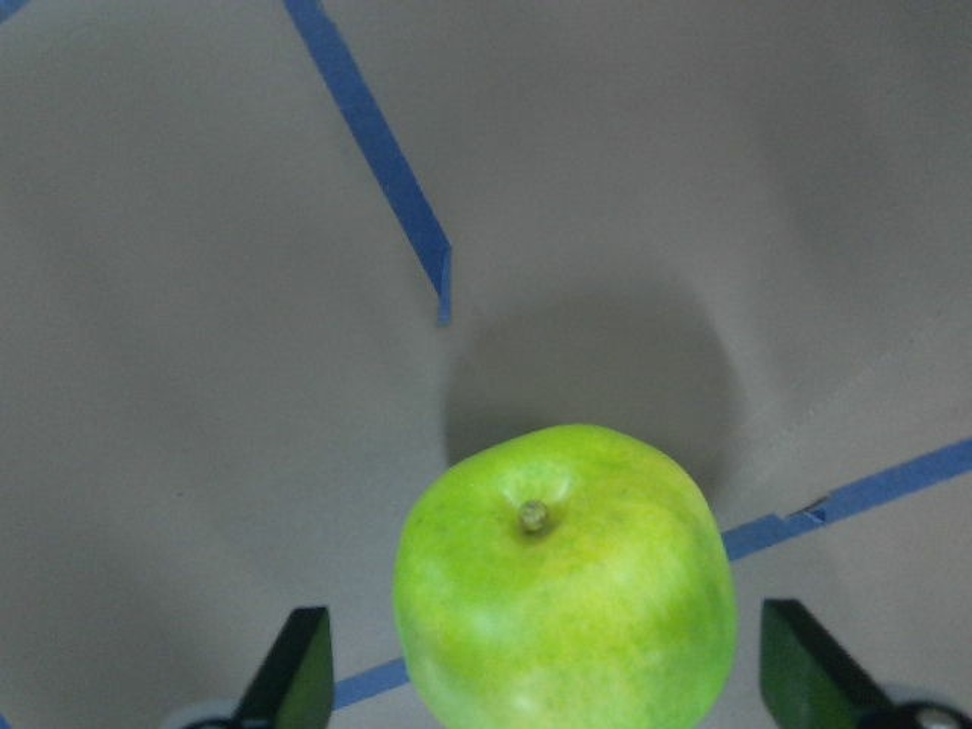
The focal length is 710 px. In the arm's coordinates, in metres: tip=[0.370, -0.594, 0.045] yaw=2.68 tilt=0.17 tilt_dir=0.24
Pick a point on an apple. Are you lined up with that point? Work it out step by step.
Apple: pixel (565, 599)
Where the gripper would land: (541, 618)
Offset right in the image ~ 0.006 m
Offset up in the image ~ 0.011 m
Image right, in the arm's axes = (cos(yaw), sin(yaw)) = (cos(2.68), sin(2.68)) = (-0.895, 0.445)
Image up, in the arm's axes = (-sin(yaw), cos(yaw)) = (-0.445, -0.895)
Move = offset right * image right + offset up * image up = 0.006 * (-0.895, 0.445) + 0.011 * (-0.445, -0.895) = (-0.010, -0.007) m
New position = tip + move = (0.370, -0.594) + (-0.010, -0.007) = (0.360, -0.601) m
Distance to move = sqrt((-0.010)**2 + (-0.007)**2) = 0.012 m
Lined up (within 0.02 m)? 0.012 < 0.02, so yes
